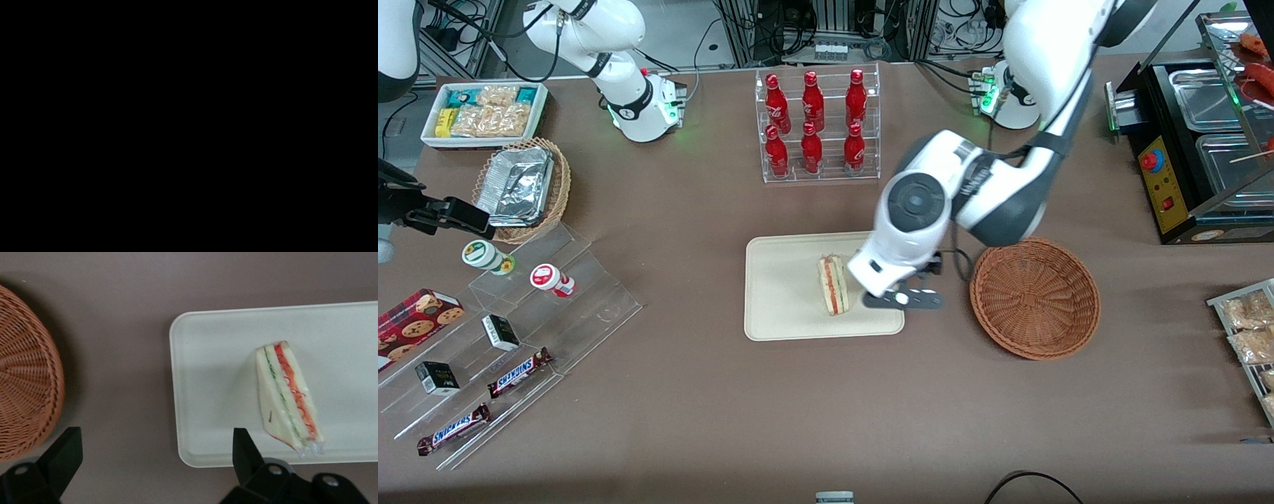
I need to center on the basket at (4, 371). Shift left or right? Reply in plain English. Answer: The answer is left.
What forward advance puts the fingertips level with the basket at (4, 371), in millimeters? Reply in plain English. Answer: About 238 mm.
